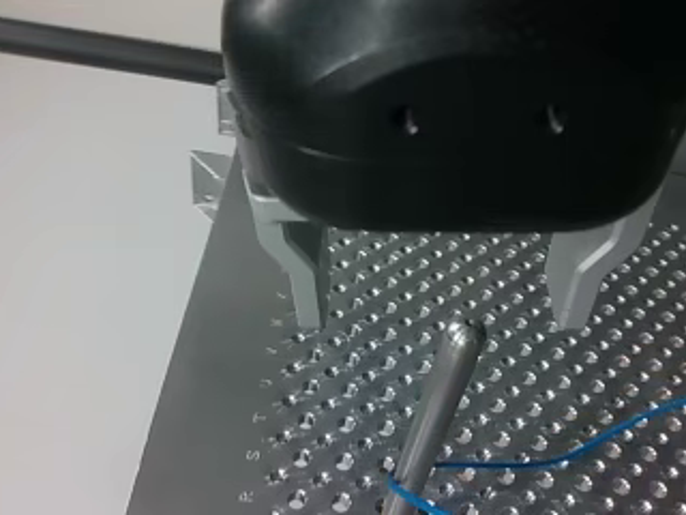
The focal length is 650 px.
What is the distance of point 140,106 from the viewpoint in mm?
561

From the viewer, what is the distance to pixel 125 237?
453 mm

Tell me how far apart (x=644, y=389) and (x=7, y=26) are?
0.58 meters

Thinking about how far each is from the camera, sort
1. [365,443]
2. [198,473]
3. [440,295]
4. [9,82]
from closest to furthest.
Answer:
[198,473]
[365,443]
[440,295]
[9,82]

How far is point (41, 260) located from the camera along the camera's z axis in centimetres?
43.2

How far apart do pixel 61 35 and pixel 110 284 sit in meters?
0.28

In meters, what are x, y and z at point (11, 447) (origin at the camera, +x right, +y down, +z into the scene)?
(-0.167, 0.096, 0.343)

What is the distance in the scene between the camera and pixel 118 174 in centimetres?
49.8

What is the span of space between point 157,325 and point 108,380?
45 millimetres

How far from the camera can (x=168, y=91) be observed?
1.921 feet

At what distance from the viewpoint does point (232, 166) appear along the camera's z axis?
455 mm

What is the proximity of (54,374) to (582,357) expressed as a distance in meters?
0.30

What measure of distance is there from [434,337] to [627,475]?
123mm

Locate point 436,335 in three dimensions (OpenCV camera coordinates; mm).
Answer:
(54, 45, 370)

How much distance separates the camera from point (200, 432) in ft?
1.03

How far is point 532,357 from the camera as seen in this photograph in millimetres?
367

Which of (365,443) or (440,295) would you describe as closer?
(365,443)

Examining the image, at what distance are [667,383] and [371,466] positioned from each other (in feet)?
0.61

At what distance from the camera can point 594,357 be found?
0.37 m

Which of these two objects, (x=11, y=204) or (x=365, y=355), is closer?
(x=365, y=355)

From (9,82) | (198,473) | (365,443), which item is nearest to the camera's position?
(198,473)

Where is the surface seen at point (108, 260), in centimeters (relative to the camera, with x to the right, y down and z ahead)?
(-15.1, 0.2, 43.7)

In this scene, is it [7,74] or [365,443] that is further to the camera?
[7,74]
